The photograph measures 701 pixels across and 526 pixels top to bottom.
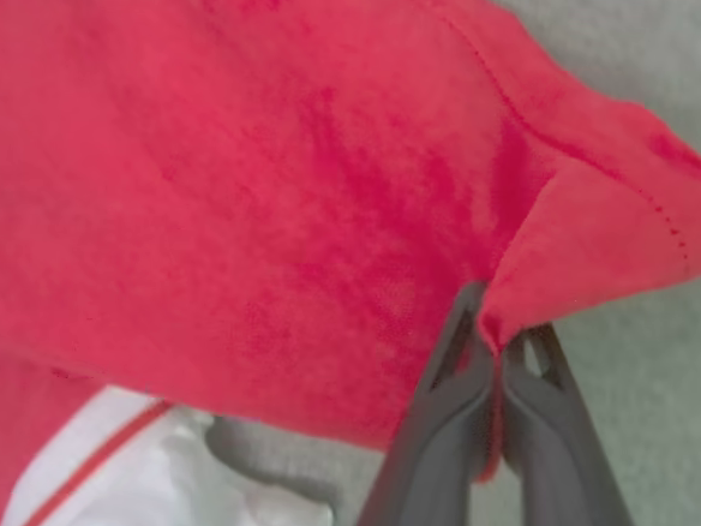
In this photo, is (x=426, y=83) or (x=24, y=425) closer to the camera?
(x=426, y=83)

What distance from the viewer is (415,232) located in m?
0.140

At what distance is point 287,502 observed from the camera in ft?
0.526

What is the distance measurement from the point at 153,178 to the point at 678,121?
131mm

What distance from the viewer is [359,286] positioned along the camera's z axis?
0.480 feet

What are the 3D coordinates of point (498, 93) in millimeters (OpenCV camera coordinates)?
(33, -39, 131)

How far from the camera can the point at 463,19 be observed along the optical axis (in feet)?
0.438

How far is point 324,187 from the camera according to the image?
0.147 meters

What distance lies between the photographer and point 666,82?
0.132m

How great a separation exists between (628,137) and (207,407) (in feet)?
0.391

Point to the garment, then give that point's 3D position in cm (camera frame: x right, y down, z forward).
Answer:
[143,65], at (-5.0, -4.8, 15.5)

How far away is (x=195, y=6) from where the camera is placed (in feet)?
0.492

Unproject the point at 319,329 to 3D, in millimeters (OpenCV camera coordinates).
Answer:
(-7, 16, 150)

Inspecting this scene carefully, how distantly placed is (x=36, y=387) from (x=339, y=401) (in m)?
0.080

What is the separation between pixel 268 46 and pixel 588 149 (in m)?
0.081

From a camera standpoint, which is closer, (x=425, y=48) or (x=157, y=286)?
(x=425, y=48)

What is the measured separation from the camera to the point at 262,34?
0.483 feet
